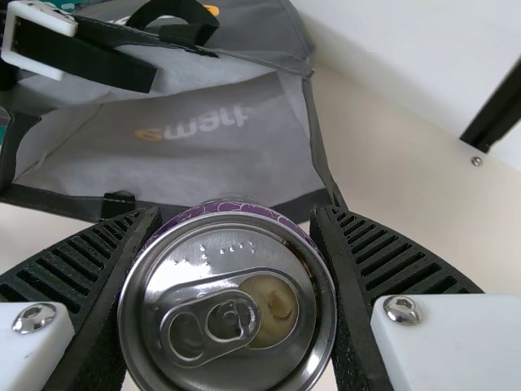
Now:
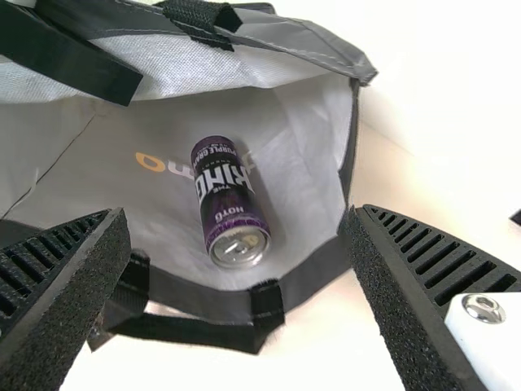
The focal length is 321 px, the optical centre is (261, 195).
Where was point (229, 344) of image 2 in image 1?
hidden
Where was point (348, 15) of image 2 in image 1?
out of view
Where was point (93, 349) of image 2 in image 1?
hidden
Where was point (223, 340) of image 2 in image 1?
hidden
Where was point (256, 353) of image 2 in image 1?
hidden
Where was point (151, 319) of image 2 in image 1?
hidden
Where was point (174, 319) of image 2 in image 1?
hidden
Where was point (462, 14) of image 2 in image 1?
out of view
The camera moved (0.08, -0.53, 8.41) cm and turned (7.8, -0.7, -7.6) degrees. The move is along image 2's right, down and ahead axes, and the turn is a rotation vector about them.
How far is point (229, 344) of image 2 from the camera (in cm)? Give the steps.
In image 1: hidden, so can't triangulate
Depth ≈ 30.7 cm
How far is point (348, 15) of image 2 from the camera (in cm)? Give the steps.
In image 1: out of view, so can't triangulate
Depth ≈ 37.5 cm
